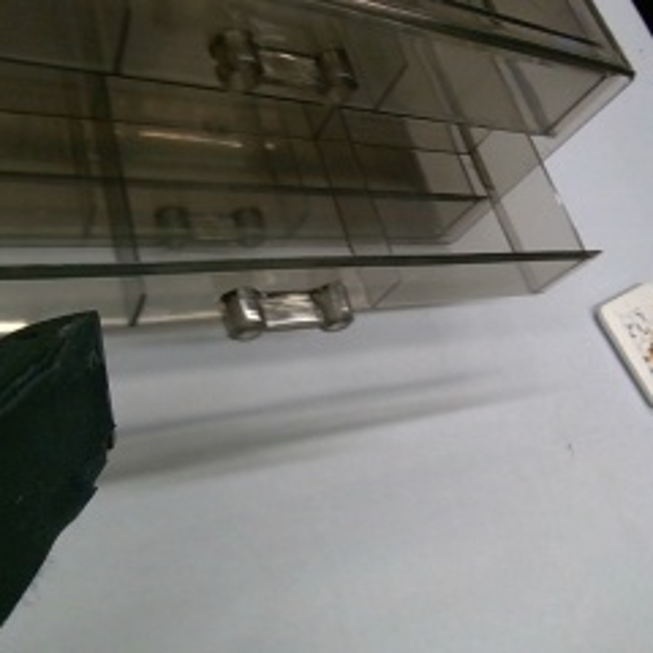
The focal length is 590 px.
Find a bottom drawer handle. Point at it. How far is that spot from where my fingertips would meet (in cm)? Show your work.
Where the fingertips would meet: at (409, 337), depth ~ 11.2 cm
Bottom drawer handle: at (287, 311), depth ~ 14.8 cm
Forward = object depth - fingertip depth = 14.8 - 11.2 = 3.6 cm
Right of the fingertips ~ -2.7 cm
Down from the fingertips ~ -0.6 cm
Distance = sqrt(forward**2 + right**2 + down**2) = sqrt(3.6**2 + (-2.7)**2 + (-0.6)**2) = 4.5 cm
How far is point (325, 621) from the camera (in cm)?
17.6
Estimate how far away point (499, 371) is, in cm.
25.1
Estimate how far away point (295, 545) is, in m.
0.181
